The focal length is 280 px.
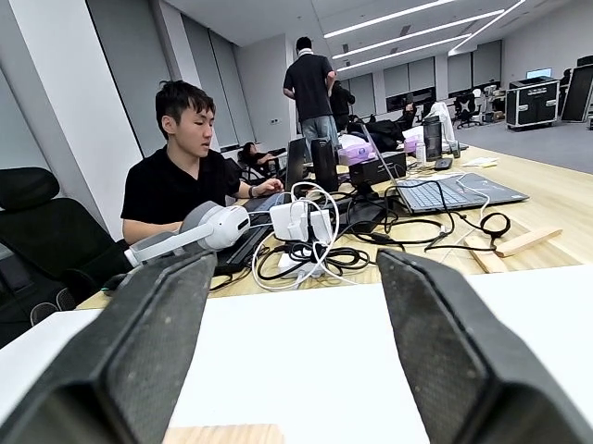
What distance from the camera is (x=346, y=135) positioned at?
1.155 m

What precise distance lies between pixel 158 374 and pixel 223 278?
526 millimetres

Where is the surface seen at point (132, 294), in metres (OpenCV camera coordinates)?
(-0.039, 0.013, 0.067)

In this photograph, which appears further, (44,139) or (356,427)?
(44,139)

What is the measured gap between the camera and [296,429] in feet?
0.804

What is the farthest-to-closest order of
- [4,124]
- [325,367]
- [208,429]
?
[4,124] → [325,367] → [208,429]

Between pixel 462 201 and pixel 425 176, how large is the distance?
0.399 m

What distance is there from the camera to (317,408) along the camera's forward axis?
259 millimetres

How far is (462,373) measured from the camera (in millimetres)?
56

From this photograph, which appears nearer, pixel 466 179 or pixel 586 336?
pixel 586 336

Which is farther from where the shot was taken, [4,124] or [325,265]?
[4,124]

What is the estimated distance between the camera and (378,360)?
29.5cm

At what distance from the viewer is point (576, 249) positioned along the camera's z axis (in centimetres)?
41.9

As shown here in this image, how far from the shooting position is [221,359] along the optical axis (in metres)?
0.346

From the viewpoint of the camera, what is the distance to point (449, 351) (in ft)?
0.197

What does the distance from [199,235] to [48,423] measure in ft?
1.883

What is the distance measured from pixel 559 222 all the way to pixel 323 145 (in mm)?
745

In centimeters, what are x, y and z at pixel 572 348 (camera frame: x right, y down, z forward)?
(25.8, 10.3, 25.8)

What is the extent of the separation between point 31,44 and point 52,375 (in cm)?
179.3

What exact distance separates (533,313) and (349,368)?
0.214 m

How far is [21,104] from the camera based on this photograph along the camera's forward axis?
1292 millimetres

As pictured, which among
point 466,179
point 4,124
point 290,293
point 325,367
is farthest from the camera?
point 4,124

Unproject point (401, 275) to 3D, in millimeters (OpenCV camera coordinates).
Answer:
(31, 11, 83)
